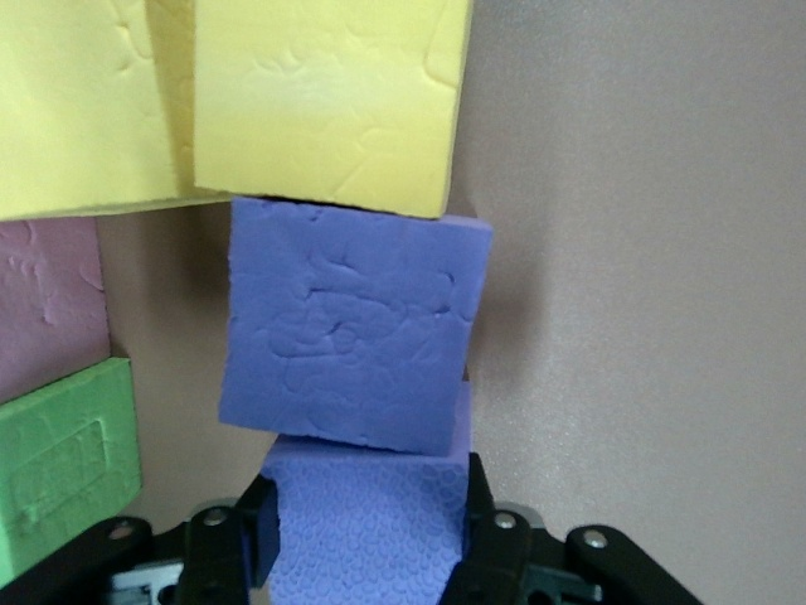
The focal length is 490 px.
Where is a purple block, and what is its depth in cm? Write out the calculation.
Pixel: (365, 536)
Edge pixels: (278, 494), (465, 494)
Size in pixels = 465 - 278 = 187 px
Actual size ~ 5.1 cm
Depth = focal length * actual size / size in pixels = 490 * 5.1 / 187 = 13.4 cm
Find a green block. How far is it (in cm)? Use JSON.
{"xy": [63, 460], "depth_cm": 16.1}
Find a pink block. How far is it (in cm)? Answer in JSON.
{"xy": [44, 303], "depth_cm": 16.0}
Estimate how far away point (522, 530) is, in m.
0.11
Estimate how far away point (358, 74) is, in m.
0.10
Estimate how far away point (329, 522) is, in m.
0.14
